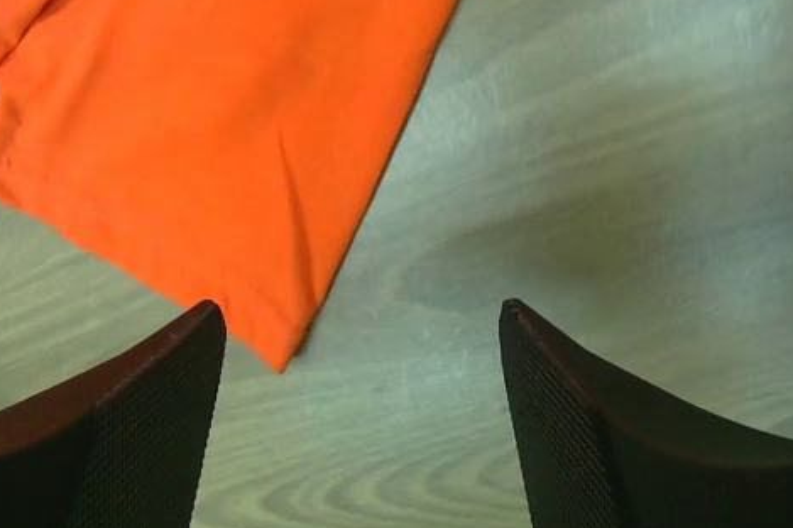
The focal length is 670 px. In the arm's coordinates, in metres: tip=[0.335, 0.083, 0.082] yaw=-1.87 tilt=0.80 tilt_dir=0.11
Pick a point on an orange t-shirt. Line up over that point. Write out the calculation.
Orange t-shirt: at (202, 9)
Going straight down, the gripper lands at: (447, 258)
Offset right in the image ≈ -0.086 m
Offset up in the image ≈ 0.082 m
Image right, in the arm's axes = (cos(yaw), sin(yaw)) = (cos(-1.87), sin(-1.87)) = (-0.295, -0.956)
Image up, in the arm's axes = (-sin(yaw), cos(yaw)) = (0.956, -0.295)
Move = offset right × image right + offset up × image up = -0.086 × (-0.295, -0.956) + 0.082 × (0.956, -0.295) = (0.104, 0.058) m
New position = tip + move = (0.335, 0.083) + (0.104, 0.058) = (0.439, 0.141) m
Length of the move = √(0.104² + 0.058²) = 0.119 m
Lined up before moving (within 0.02 m)? 0.119 ≥ 0.02, so no
